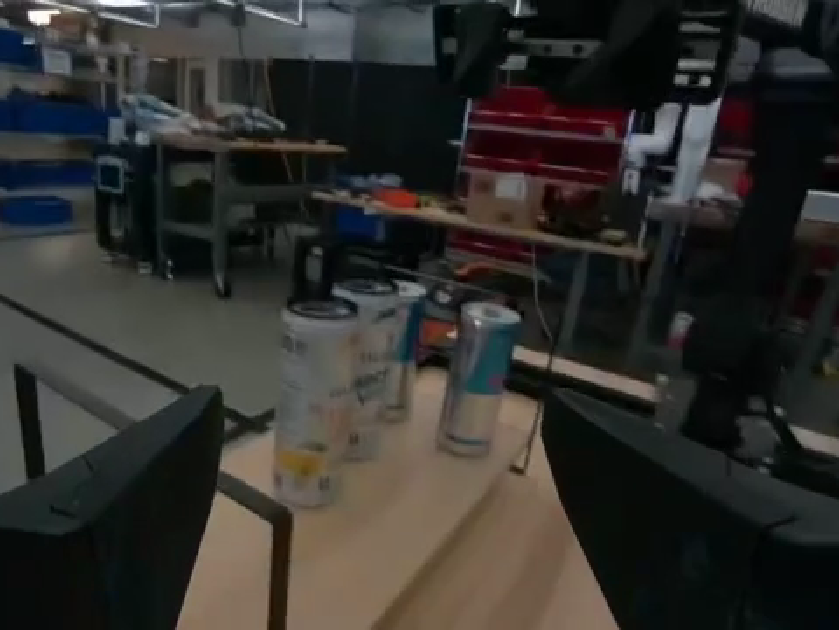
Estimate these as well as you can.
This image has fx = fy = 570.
(1) From the camera's view, which way would the silver can at pixel column 488, row 321 have to be slid to move it away from the gripper, right or left?
Solution: right
(2) If the silver can at pixel column 488, row 321 slid steadily leftward across the picture while the white can at pixel column 320, row 322 stayed put, would their side-to-side gap shrink at first?
Solution: yes
